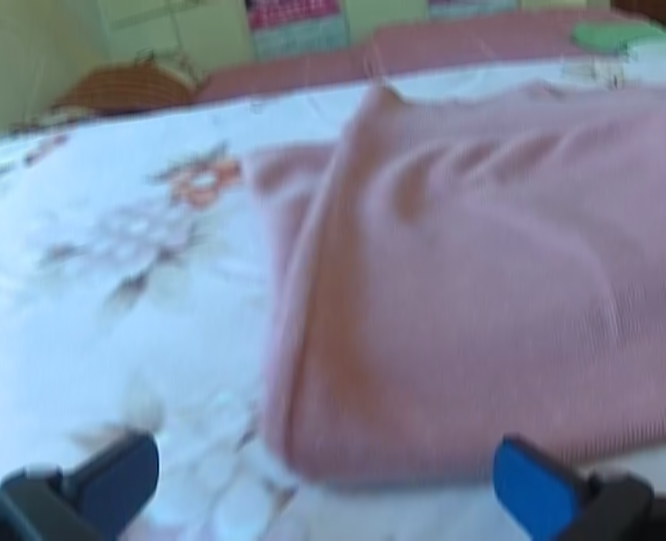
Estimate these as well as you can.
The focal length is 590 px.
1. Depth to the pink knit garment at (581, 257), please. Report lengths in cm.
21.6 cm
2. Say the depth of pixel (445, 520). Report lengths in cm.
14.4 cm
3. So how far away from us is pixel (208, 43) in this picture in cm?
227.3 cm
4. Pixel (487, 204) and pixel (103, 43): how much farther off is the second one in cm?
191.1 cm
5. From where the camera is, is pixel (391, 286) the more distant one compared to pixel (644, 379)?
yes
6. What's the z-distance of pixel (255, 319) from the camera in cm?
23.2 cm
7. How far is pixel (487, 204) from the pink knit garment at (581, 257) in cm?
5.7 cm
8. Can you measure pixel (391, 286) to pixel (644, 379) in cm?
9.8 cm
